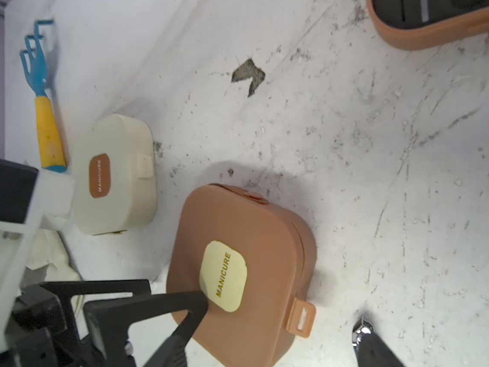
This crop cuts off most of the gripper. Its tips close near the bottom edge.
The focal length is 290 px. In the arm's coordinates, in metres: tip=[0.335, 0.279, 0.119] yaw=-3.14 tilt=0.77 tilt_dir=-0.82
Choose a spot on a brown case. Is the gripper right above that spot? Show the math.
Brown case: at (226, 214)
Going straight down, the gripper lands at: (361, 286)
Error right in the picture ≈ -0.084 m
Error up in the picture ≈ 0.041 m
Picture right, in the arm's axes = (cos(yaw), sin(yaw)) = (cos(-3.14), sin(-3.14)) = (-1.000, -0.002)
Picture up, in the arm's axes = (-sin(yaw), cos(yaw)) = (0.002, -1.000)
Move = error right × picture right + error up × picture up = -0.084 × (-1.000, -0.002) + 0.041 × (0.002, -1.000) = (0.084, -0.041) m
New position = tip + move = (0.335, 0.279) + (0.084, -0.041) = (0.419, 0.238) m
Distance to move = √(0.084² + (-0.041)²) = 0.093 m
Lined up (within 0.02 m)? 0.093 ≥ 0.02, so no
